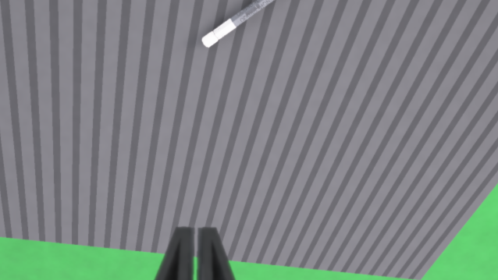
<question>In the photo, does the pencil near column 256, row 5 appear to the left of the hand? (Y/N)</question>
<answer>N</answer>
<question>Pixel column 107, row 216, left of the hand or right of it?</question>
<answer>left</answer>
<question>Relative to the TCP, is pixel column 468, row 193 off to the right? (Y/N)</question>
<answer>Y</answer>
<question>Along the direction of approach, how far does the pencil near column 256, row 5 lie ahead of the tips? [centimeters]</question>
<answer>21.9</answer>
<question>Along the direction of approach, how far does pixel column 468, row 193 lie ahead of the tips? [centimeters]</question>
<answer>24.0</answer>
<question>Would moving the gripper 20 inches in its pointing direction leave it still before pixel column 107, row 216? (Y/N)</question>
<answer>N</answer>
